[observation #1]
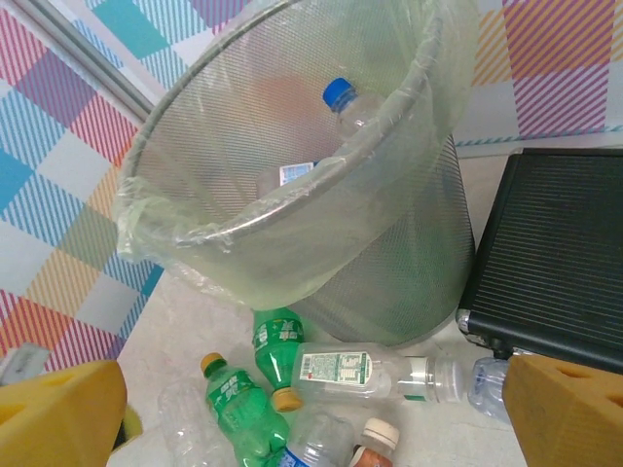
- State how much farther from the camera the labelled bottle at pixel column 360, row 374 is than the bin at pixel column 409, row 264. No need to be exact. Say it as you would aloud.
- Seven centimetres.
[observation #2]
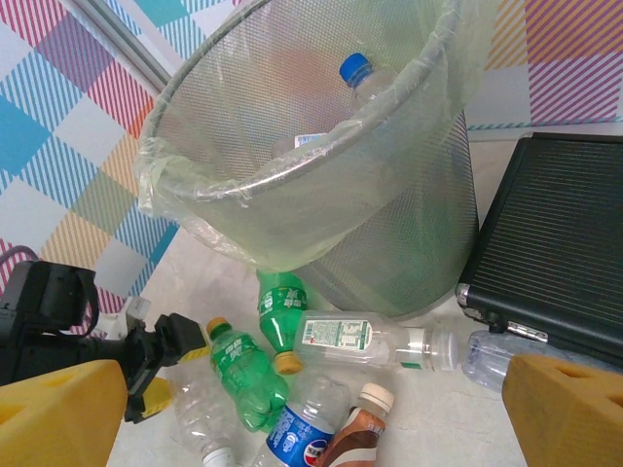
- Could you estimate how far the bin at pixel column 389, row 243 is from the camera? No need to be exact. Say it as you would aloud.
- Thirty centimetres.
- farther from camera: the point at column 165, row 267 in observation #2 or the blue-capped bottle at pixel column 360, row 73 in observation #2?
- The point at column 165, row 267 in observation #2.
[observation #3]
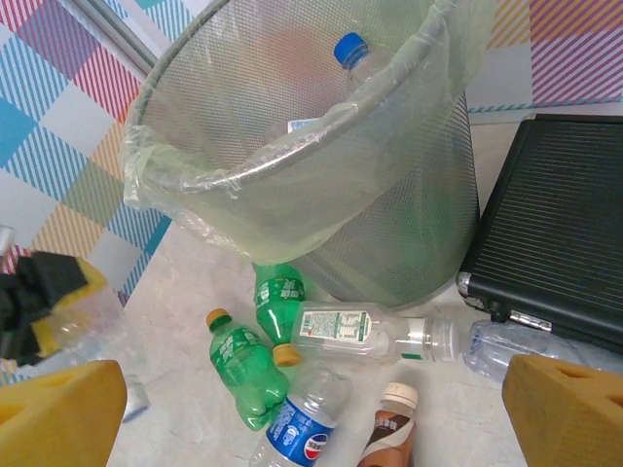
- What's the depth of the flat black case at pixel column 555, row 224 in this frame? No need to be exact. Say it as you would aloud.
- Thirty-two centimetres.
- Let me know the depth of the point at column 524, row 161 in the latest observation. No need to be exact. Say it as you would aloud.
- Thirty-seven centimetres.
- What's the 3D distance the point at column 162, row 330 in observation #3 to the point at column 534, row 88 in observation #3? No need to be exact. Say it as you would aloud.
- Sixty-one centimetres.
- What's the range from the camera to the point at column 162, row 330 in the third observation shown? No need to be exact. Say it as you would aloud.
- Fifty-nine centimetres.
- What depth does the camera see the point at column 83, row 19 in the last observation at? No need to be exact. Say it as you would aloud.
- Sixty-one centimetres.
